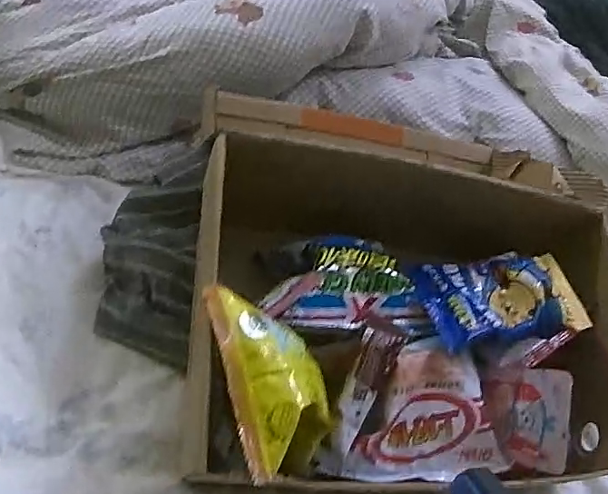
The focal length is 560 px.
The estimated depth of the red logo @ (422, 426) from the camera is 302 millimeters.
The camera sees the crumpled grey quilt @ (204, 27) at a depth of 489 millimeters.
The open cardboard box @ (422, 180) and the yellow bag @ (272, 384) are 169 millimeters apart.
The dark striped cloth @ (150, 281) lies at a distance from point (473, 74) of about 530 millimeters.
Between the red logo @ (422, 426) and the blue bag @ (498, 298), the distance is 97 millimeters.
